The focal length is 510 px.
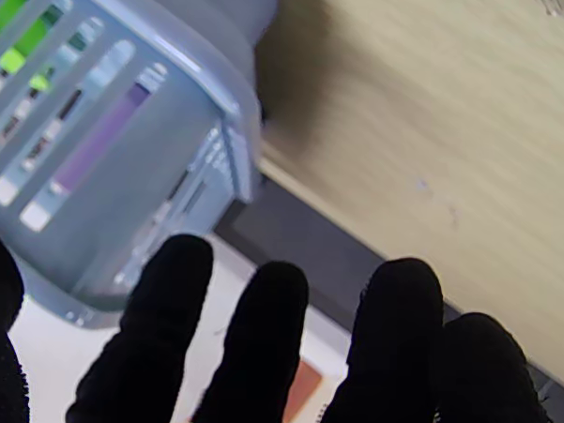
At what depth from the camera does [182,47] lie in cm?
23.6

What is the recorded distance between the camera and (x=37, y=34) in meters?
0.248

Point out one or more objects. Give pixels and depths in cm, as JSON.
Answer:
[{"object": "basket", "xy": [113, 98], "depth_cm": 24.3}]

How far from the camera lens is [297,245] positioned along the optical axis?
2.134 ft

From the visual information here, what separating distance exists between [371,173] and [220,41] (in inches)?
7.93

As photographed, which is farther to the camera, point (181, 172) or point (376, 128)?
point (376, 128)

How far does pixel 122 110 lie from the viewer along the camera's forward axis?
0.802 ft

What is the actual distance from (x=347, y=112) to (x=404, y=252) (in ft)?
0.735

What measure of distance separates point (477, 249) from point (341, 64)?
185mm

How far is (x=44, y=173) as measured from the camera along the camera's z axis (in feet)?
0.751

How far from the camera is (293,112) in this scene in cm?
40.9

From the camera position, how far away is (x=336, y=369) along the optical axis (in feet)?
1.991

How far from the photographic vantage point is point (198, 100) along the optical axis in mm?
257

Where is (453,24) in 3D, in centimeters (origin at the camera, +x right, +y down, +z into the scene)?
(6.3, -7.1, 22.5)

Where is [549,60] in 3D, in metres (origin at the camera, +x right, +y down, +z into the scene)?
(0.091, -0.052, 0.211)

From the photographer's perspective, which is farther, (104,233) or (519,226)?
(519,226)

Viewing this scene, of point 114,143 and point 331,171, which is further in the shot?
point 331,171

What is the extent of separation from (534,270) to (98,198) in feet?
0.952
